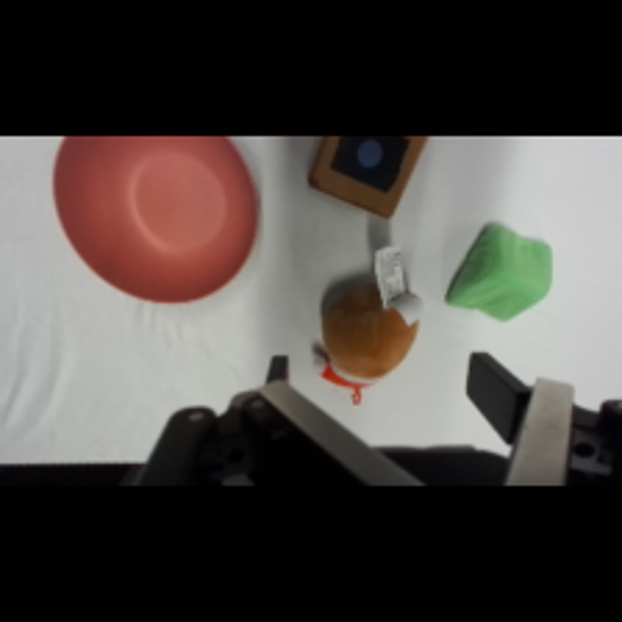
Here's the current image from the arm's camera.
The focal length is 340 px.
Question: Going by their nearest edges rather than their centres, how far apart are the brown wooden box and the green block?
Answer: Roughly 9.9 cm.

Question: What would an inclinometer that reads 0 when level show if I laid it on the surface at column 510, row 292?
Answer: Roughly 44°.

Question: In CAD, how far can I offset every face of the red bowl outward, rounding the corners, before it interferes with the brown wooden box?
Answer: Roughly 5.0 cm.

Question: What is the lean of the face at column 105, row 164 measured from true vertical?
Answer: Roughly 29°.

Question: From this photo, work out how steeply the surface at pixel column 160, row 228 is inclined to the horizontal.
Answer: Roughly 3°.

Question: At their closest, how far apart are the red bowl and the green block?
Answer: Roughly 21.3 cm.

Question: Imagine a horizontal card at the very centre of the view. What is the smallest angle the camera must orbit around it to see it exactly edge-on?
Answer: Roughly 70°.

